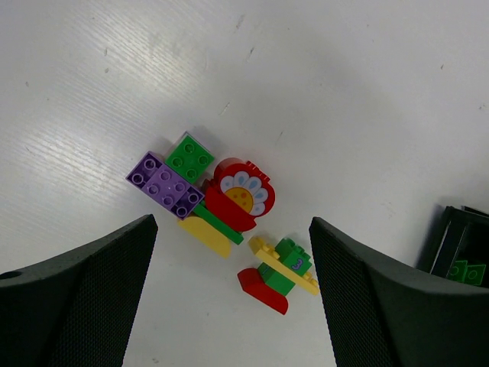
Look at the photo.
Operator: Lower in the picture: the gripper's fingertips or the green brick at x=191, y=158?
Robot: the gripper's fingertips
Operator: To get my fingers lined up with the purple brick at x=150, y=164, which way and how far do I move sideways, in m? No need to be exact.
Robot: left: 0.08
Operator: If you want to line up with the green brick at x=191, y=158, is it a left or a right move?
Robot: left
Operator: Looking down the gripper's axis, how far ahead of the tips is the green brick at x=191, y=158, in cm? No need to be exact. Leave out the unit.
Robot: 10
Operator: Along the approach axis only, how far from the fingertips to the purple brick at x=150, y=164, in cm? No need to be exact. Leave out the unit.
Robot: 10
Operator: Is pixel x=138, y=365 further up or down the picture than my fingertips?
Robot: down
